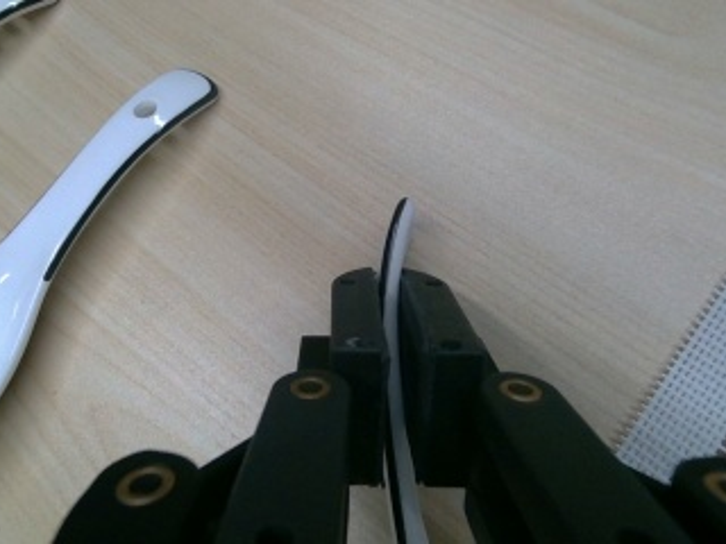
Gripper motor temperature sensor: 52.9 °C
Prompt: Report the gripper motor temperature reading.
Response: The gripper motor temperature is 52.9 °C.

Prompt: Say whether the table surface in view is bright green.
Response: No, the table surface is a light wood colour.

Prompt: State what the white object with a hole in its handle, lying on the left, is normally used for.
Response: Scooping and eating food

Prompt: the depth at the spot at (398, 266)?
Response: 10.4 centimetres.

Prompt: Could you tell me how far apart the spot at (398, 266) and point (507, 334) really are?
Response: 2.9 centimetres.

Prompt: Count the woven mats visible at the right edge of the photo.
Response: There is one woven mat.

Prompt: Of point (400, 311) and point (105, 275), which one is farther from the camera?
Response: Point (105, 275).

